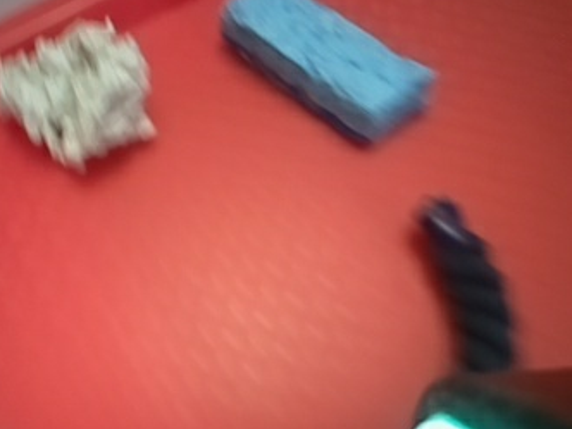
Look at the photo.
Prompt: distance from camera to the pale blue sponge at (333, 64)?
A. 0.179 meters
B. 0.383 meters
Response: A

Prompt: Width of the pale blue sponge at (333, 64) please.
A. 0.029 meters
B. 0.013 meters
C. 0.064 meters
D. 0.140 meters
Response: A

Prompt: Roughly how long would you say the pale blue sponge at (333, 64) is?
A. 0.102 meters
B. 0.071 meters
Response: B

